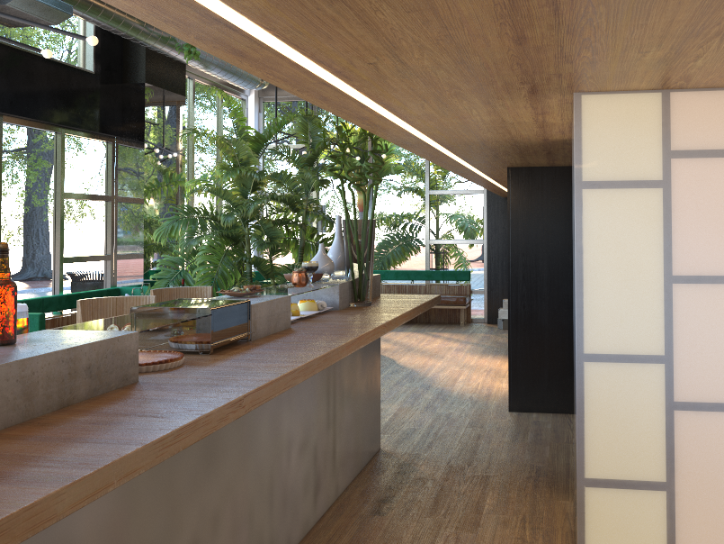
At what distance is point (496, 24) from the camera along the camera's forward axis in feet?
6.46

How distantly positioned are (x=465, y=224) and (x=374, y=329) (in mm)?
9452

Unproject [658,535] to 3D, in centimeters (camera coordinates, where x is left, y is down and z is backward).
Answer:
(-110, 97, -296)

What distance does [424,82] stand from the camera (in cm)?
277

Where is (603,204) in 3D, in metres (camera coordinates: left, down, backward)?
(-0.91, -0.25, -2.94)

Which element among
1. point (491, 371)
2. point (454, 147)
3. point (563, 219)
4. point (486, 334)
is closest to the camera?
point (454, 147)

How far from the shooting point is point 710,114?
2824 mm

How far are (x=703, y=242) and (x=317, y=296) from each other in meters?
2.35

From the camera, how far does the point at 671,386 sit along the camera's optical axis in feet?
9.56

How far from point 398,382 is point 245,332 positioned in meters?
4.85

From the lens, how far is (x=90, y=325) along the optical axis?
2.69 metres

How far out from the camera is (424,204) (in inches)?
518

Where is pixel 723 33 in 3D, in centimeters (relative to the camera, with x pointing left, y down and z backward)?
(-96, -63, -202)

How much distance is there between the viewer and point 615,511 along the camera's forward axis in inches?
118

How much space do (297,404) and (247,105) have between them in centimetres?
1036

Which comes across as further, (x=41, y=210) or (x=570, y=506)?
(x=41, y=210)

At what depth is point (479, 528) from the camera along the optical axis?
412cm

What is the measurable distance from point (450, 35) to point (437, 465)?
12.0 ft

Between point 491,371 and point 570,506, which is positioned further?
point 491,371

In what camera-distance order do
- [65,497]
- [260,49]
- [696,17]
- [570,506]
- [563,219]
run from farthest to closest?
[563,219], [570,506], [260,49], [696,17], [65,497]

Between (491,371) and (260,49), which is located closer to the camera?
(260,49)

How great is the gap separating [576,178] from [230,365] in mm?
1429

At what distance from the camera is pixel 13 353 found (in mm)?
2104
